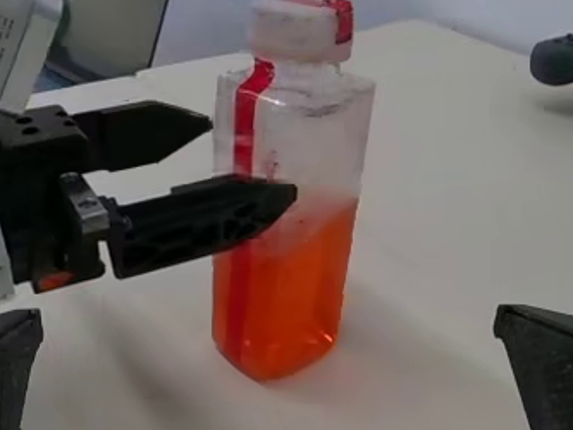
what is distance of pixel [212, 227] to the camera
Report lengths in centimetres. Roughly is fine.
Approx. 25 cm.
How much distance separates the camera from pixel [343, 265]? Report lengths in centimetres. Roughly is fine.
Approx. 32 cm.
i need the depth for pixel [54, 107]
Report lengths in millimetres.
Approx. 259 mm.
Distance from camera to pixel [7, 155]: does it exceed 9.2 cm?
Yes.
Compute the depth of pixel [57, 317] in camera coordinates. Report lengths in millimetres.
Approx. 339 mm.
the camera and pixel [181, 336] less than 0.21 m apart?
No.
